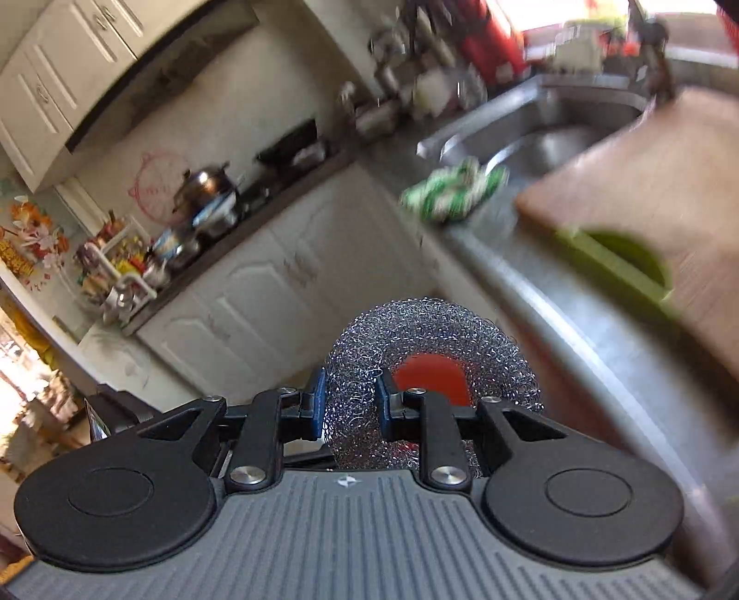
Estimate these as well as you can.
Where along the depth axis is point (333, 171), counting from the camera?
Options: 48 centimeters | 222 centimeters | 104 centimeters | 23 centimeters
104 centimeters
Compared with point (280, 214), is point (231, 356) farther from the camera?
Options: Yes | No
Yes
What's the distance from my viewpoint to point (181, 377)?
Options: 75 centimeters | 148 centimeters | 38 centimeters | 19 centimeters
148 centimeters
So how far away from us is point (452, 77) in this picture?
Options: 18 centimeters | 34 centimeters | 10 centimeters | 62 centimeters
62 centimeters
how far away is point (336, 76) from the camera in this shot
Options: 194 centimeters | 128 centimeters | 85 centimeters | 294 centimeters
128 centimeters
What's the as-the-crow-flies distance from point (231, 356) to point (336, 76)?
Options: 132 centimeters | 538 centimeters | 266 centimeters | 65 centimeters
132 centimeters
